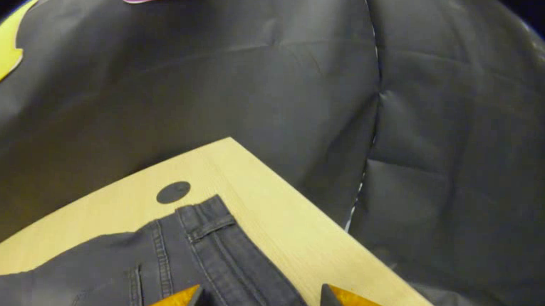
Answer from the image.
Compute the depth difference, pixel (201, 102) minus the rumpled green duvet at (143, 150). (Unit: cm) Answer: not in view
Quick one: depth of pixel (88, 97)? (Unit: cm) Answer: 29.6
Which is further off, pixel (353, 46) or pixel (100, 254)? Answer: pixel (353, 46)
is there a pale wooden table here Answer: yes
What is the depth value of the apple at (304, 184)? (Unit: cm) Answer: apple not found
Find the jeans. Give the pixel, then the depth in cm. Answer: (146, 278), 14.4 cm
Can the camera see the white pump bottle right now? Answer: no
